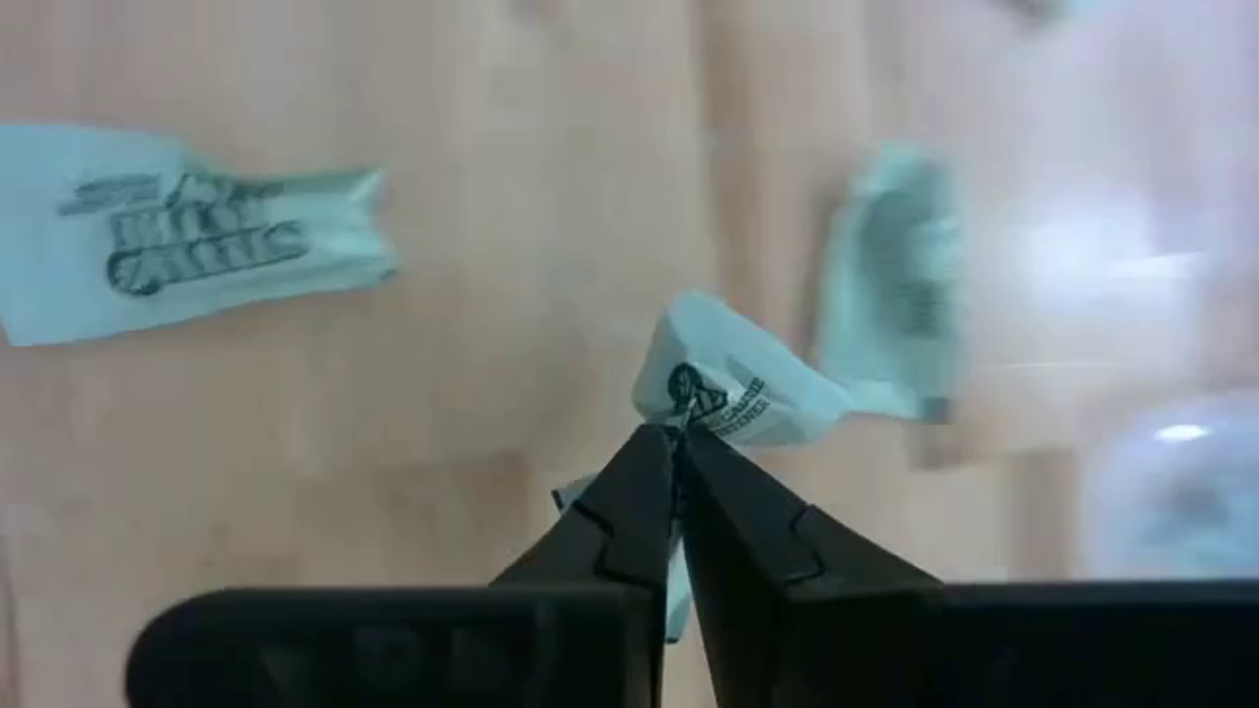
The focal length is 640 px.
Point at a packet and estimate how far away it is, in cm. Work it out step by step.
Pixel: (890, 345)
Opposite edges: (886, 413), (892, 145)
Size in pixels = sqrt((892 - 886)^2 + (413 - 145)^2) = 268 px
True size: about 6.0 cm
Depth = focal length * true size / size in pixels = 640 * 6.0 / 268 = 14.3 cm
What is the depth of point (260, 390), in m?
0.114
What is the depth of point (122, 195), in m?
0.103
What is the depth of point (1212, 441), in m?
0.165
